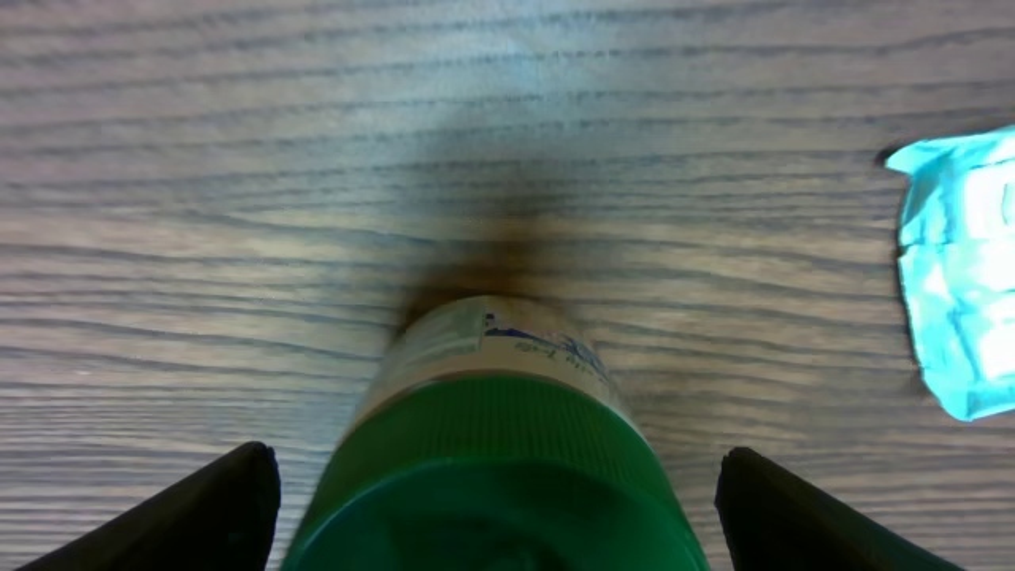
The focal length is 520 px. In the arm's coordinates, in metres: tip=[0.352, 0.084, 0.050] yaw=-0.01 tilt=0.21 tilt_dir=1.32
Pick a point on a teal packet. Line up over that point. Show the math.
Teal packet: pixel (963, 262)
Where the gripper would land: (493, 358)
Gap right in the picture ≈ 0.124 m
Gap up in the picture ≈ 0.032 m
Picture right, in the arm's axes = (cos(yaw), sin(yaw)) = (cos(-0.01), sin(-0.01)) = (1.000, -0.010)
Picture up, in the arm's axes = (-sin(yaw), cos(yaw)) = (0.010, 1.000)
Move = gap right × picture right + gap up × picture up = 0.124 × (1.000, -0.010) + 0.032 × (0.010, 1.000) = (0.124, 0.031) m
New position = tip + move = (0.352, 0.084) + (0.124, 0.031) = (0.476, 0.115) m
Length of the move = √(0.124² + 0.031²) = 0.128 m
Lined up to begin with (within 0.02 m)? 0.128 ≥ 0.02, so no
